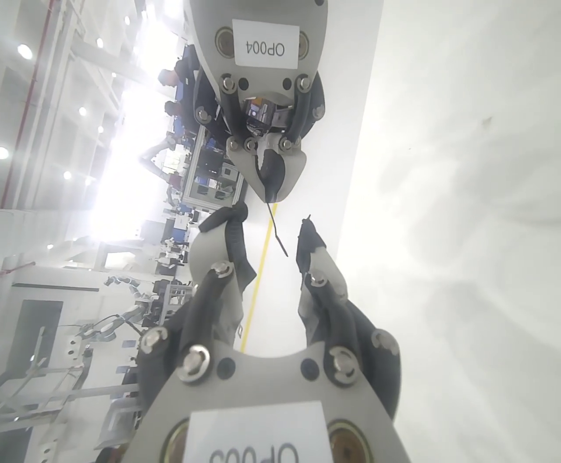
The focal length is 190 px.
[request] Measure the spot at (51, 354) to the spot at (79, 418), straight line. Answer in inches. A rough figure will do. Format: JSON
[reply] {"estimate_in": 54}
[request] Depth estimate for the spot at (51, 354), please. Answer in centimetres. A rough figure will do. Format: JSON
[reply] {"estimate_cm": 341}
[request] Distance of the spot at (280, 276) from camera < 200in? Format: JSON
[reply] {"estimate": true}
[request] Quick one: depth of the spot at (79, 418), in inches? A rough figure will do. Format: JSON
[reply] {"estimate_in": 143}
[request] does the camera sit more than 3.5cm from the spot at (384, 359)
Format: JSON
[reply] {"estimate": true}
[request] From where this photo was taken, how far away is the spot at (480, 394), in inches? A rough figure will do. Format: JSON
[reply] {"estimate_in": 7}
